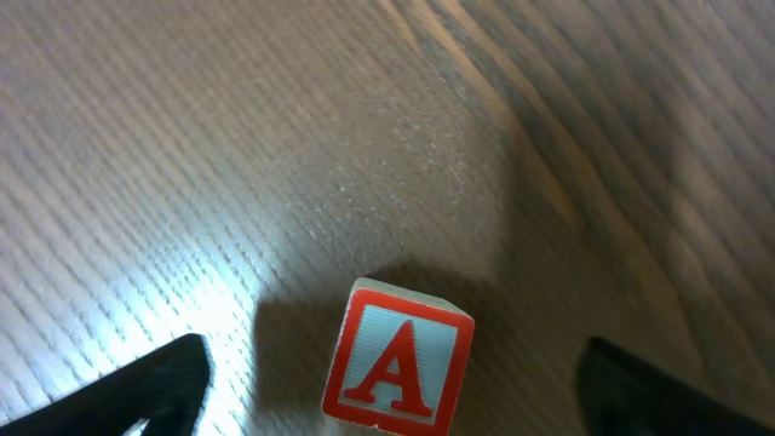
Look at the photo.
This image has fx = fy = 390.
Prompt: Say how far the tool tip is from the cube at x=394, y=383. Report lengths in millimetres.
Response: Approximately 7 millimetres

